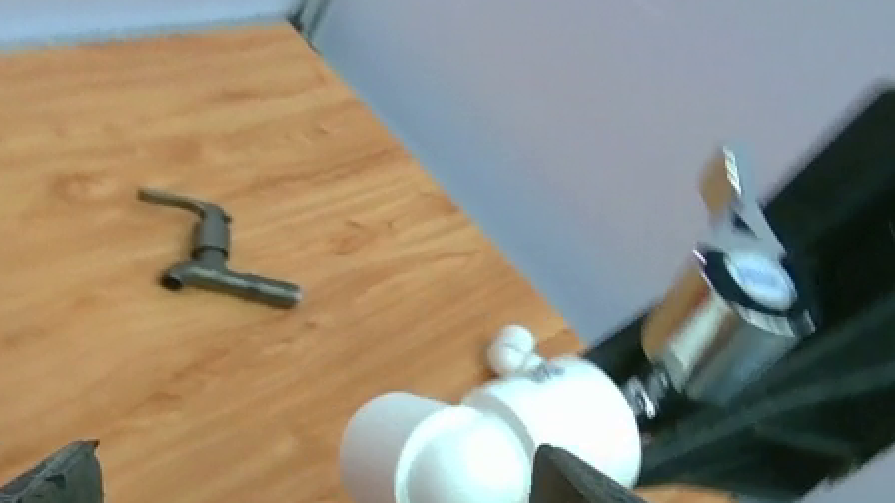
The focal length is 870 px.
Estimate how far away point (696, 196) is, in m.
0.76
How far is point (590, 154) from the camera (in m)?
0.82
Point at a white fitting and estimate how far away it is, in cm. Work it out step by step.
Position in the image: (434, 458)
Edge pixels: (343, 487), (635, 428)
Apparent size = sqrt((635 - 343)^2 + (487 - 428)^2) = 298 px
True size: about 7.0 cm
Distance from the camera = focal length * true size / apparent size = 870 * 7.0 / 298 = 20.4 cm
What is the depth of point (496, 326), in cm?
77.5
